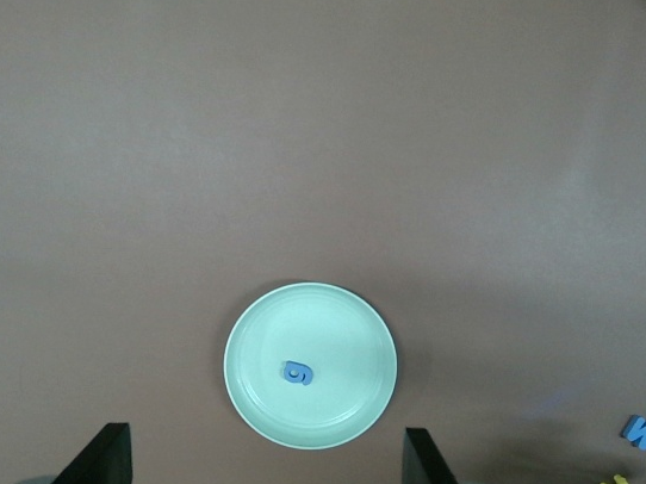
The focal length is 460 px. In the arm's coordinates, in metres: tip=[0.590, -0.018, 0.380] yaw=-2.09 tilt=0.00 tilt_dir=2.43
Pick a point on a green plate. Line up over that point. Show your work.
Green plate: pixel (310, 354)
Spot straight below the gripper: (288, 300)
Error right in the picture ≈ 0.024 m
Error up in the picture ≈ -0.067 m
Picture right, in the arm's axes = (cos(yaw), sin(yaw)) = (cos(-2.09), sin(-2.09)) = (-0.496, -0.868)
Picture up, in the arm's axes = (-sin(yaw), cos(yaw)) = (0.868, -0.496)
Move = error right × picture right + error up × picture up = 0.024 × (-0.496, -0.868) + (-0.067) × (0.868, -0.496) = (-0.070, 0.012) m
Goal = tip + move = (0.590, -0.018) + (-0.070, 0.012) = (0.520, -0.006) m
Distance to move = √((-0.070)² + 0.012²) = 0.071 m
Lined up already (within 0.02 m)? 0.071 ≥ 0.02, so no
